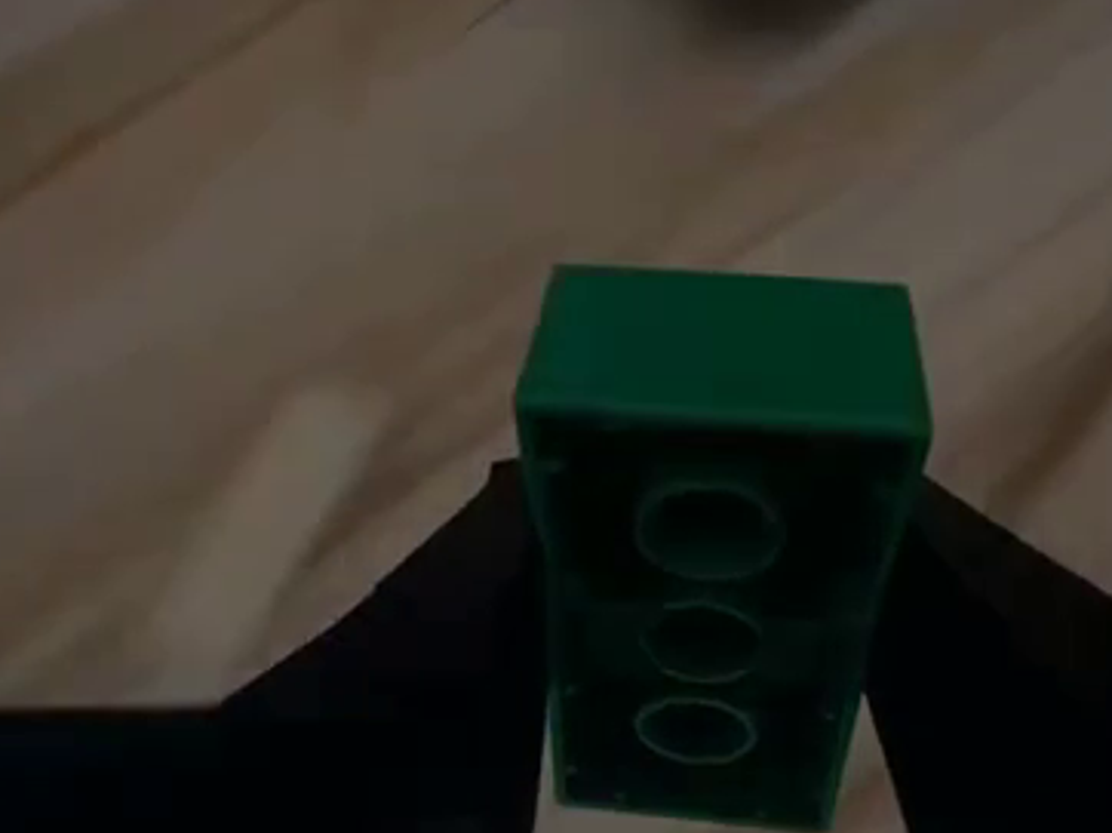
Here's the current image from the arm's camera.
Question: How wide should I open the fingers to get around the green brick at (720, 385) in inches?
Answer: 1.2

